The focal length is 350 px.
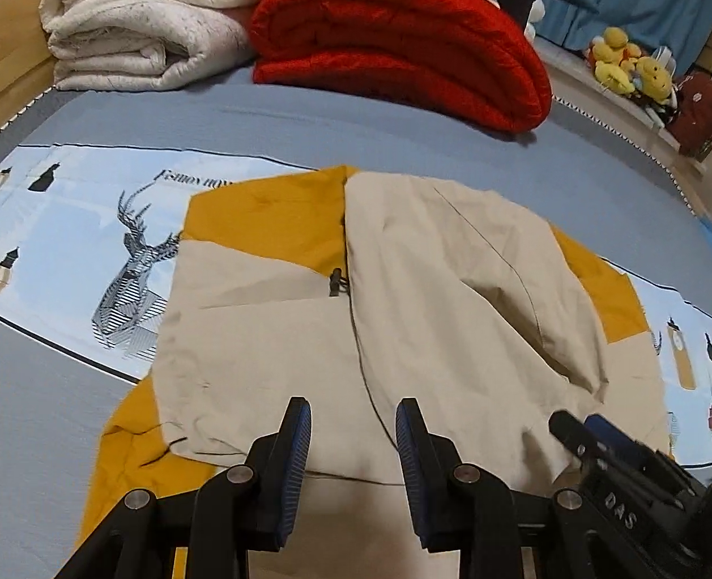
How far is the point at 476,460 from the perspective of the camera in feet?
0.707

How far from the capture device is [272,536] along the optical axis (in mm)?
61

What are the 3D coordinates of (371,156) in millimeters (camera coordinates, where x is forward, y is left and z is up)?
(474, -22, 190)

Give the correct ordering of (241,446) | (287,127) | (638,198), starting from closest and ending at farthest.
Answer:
(241,446) < (287,127) < (638,198)

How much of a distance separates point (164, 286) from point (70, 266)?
139 millimetres

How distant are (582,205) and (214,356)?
0.625 metres

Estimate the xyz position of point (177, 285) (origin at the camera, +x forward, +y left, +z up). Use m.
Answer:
(0.281, 0.158, 0.006)

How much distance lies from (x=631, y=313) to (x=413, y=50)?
53.6 centimetres

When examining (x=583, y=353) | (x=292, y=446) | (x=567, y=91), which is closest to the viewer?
(x=292, y=446)

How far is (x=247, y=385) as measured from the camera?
0.247 m

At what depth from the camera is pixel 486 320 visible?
270mm

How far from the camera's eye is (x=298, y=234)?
0.329 meters

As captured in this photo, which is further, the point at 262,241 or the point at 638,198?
the point at 638,198

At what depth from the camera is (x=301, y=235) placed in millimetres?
328

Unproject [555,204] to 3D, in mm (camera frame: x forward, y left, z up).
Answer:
(506, -334, 149)

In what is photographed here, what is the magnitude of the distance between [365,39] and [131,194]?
0.446 metres

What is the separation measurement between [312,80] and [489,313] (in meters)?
0.532

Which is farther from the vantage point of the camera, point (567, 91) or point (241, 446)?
point (567, 91)

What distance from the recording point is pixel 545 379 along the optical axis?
25.0 cm

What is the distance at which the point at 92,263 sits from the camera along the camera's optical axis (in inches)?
12.04

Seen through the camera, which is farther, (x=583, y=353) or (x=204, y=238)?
(x=204, y=238)

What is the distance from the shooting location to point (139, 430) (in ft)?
0.694

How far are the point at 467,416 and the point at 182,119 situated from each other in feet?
1.910
